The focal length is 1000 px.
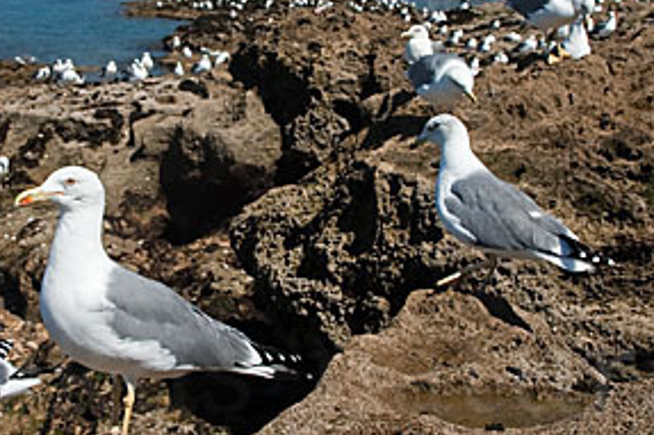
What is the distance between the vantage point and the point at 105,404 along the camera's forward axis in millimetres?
4572

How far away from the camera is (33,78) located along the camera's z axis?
18.9 m

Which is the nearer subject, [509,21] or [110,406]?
[110,406]

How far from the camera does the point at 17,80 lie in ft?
63.3

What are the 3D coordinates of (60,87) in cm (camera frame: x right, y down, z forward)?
(-361, -176, 1329)

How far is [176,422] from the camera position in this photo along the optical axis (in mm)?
4511

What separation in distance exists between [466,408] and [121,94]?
8.39m

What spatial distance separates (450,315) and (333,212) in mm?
1000

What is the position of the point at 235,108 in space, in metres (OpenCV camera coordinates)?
(-0.78, -0.93, 8.51)

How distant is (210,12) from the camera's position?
3310 centimetres

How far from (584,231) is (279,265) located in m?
1.44

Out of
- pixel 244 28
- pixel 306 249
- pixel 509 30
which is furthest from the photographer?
pixel 244 28

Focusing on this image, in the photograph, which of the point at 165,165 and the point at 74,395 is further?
the point at 165,165

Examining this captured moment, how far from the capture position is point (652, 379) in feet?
13.0

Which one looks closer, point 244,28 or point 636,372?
point 636,372

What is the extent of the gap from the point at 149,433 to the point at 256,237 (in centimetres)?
131

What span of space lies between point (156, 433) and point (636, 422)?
196 centimetres

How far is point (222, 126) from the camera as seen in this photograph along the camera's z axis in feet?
26.9

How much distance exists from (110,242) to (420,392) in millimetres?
4324

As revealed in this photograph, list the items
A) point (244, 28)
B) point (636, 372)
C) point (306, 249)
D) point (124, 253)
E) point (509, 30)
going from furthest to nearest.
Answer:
point (244, 28)
point (509, 30)
point (124, 253)
point (306, 249)
point (636, 372)

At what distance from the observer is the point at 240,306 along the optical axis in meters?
5.42

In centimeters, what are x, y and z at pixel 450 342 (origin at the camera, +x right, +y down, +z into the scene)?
(49, 51, 420)

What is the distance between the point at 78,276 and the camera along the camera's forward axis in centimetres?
370
